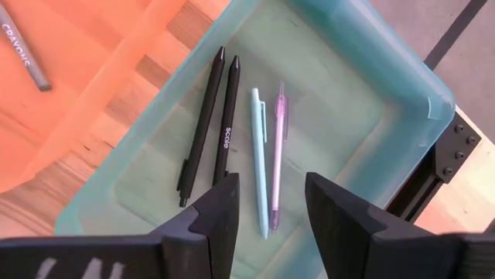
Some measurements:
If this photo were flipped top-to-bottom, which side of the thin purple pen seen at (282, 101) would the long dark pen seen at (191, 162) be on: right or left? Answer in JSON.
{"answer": "left"}
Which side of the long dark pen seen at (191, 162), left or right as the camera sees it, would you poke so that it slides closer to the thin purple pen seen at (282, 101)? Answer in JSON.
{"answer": "left"}
